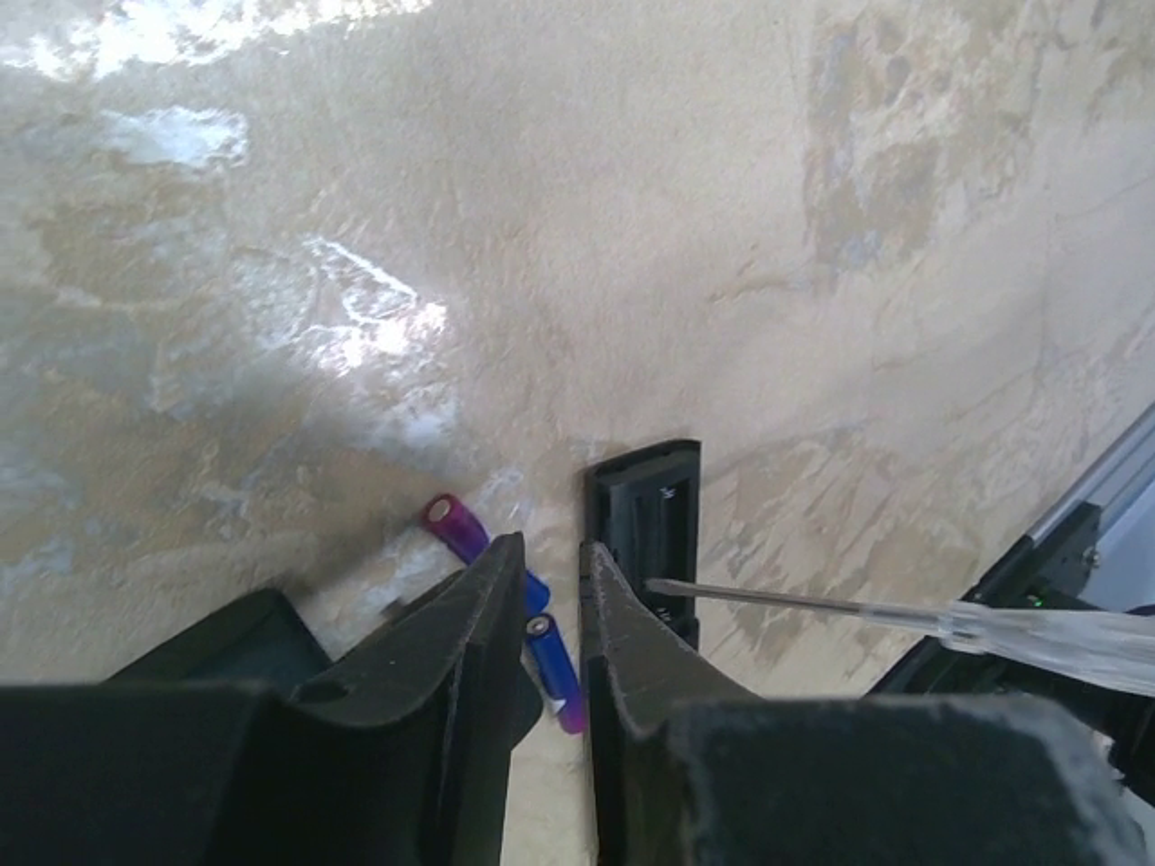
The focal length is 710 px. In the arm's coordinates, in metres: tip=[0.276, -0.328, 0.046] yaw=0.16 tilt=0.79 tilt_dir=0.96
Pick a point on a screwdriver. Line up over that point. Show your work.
Screwdriver: at (1101, 648)
Where the gripper would land: (476, 504)
Error right in the picture ≈ 0.065 m
Error up in the picture ≈ -0.004 m
Picture right, in the arm's axes = (cos(yaw), sin(yaw)) = (cos(0.16), sin(0.16)) = (0.987, 0.159)
Picture up, in the arm's axes = (-sin(yaw), cos(yaw)) = (-0.159, 0.987)
Move = error right × picture right + error up × picture up = 0.065 × (0.987, 0.159) + (-0.004) × (-0.159, 0.987) = (0.065, 0.006) m
Goal = tip + move = (0.276, -0.328) + (0.065, 0.006) = (0.341, -0.322) m
Distance to move = √(0.065² + 0.006²) = 0.065 m
Lined up to begin with (within 0.02 m)? 0.065 ≥ 0.02, so no
